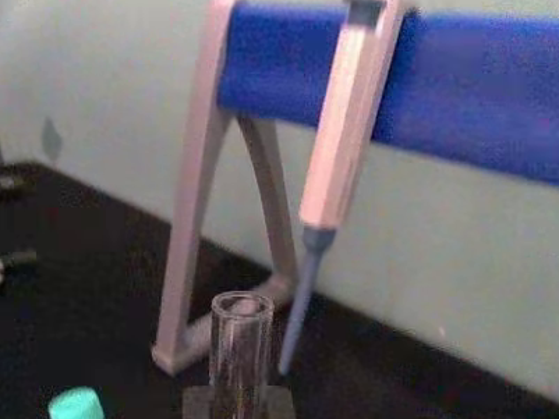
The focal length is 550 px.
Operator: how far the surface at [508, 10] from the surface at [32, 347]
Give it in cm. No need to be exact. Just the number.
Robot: 43
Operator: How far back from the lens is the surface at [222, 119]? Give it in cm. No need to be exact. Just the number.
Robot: 38
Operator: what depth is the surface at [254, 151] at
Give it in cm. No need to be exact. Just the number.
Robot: 44
